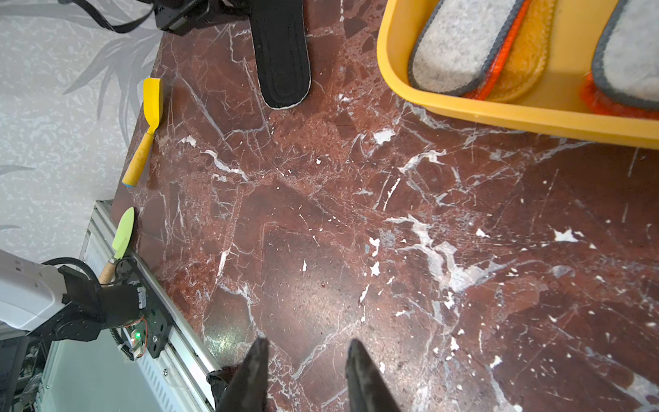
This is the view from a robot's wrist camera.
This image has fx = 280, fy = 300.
I'd like to know which is nearer the camera: the point at (404, 167) or the point at (238, 343).

The point at (404, 167)

The point at (628, 386) is less than 0.1 m from camera, true? (Y/N)

N

dist the point at (186, 297) to the point at (238, 343) (m)?

About 0.126 m

Could you estimate how far the point at (186, 297) is from the camera (m)?

About 0.421 m

Let me check the distance from the point at (628, 386) to the point at (103, 127). I need it in m.

About 0.847 m

